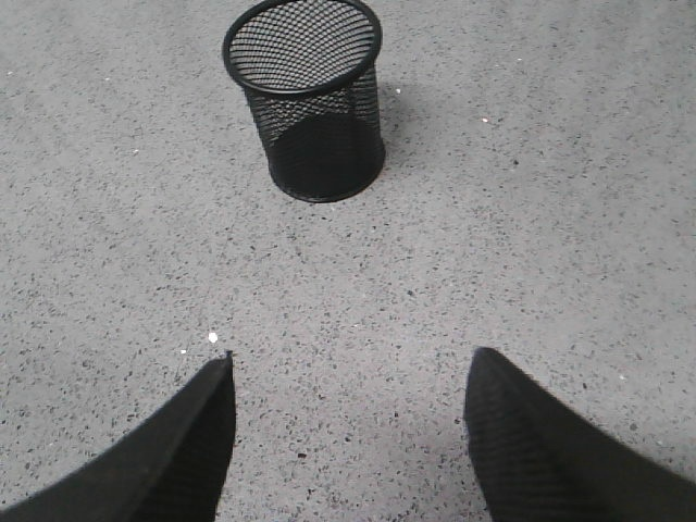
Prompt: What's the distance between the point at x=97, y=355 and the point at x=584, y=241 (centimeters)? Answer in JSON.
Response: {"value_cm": 29}

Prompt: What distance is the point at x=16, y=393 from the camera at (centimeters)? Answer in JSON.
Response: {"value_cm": 30}

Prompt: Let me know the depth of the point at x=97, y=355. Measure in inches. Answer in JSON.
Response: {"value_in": 12}

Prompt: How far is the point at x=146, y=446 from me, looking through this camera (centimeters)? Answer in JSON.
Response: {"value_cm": 8}

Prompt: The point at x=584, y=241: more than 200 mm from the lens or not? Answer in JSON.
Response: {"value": true}

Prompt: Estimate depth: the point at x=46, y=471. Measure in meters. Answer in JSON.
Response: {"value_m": 0.27}

